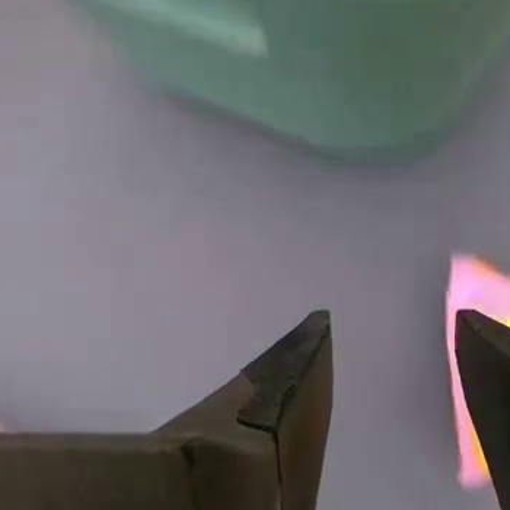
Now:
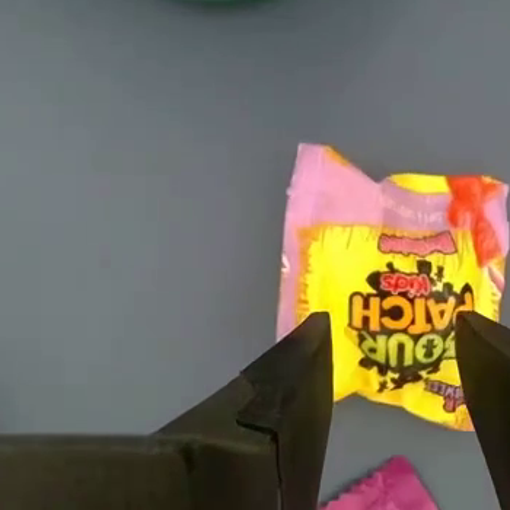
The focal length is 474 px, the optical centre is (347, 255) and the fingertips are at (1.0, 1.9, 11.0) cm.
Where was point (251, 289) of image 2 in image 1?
[421, 371]
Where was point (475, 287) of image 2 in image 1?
out of view
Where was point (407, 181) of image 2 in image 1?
out of view
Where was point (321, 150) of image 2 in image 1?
[468, 258]
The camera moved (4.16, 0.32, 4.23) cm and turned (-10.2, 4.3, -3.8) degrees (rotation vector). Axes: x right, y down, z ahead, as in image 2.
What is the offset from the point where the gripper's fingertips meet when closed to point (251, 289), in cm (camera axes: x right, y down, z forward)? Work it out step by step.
Same point in image 1: (421, 371)
Lens distortion: small
With the camera's turn undone = (421, 371) rotated by (10.2, -4.3, 3.8) degrees = (379, 287)
Parallax in x = 379 - 251 = 128 px
Pixels from centre = 379 - 347 = 32 px
Depth = (focal length × move right - pixels from centre × move ahead) / parallax = (474 × 4.16 - 32 × 4.23) / 128 = (1971.84 - 135.36) / 128 = 1836.48 / 128 = 14.3 cm
Right of the camera = (x - centre x) × depth / focal length = (251 - 347) × 14.3 / 474 = -2.9 cm
Down from the camera = (y - centre y) × depth / focal length = (289 - 255) × 14.3 / 474 = 1.0 cm
Offset = (right, down, depth) - fingertips = (-2.9, 1.0, 14.3) - (1.0, 1.9, 11.0) = (-3.9, -0.9, 3.3) cm
Between the fingers? no
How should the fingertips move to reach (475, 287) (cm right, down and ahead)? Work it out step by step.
Same point in image 1: out of view, so can't triangulate
Depth ≈ 13.8 cm
Right of the camera = (x - centre x) × depth / focal length = (475 - 347) × 13.8 / 474 = 3.7 cm
Down from the camera = (y - centre y) × depth / focal length = (287 - 255) × 13.8 / 474 = 0.9 cm
Offset = (right, down, depth) - fingertips = (3.7, 0.9, 13.8) - (1.0, 1.9, 11.0) = (2.7, -1.0, 2.8) cm
Between the fingers? no
